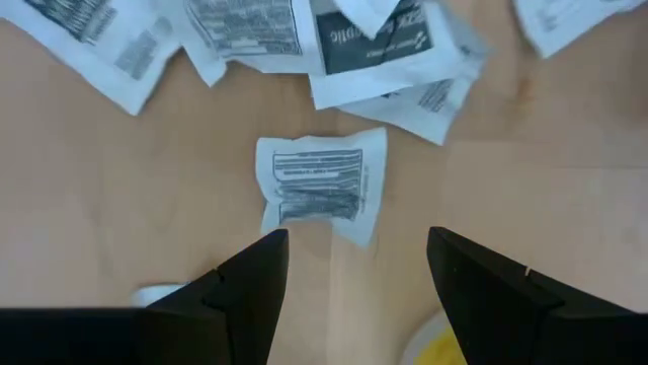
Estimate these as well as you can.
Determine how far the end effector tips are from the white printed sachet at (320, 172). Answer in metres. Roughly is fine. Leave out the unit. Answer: 0.03
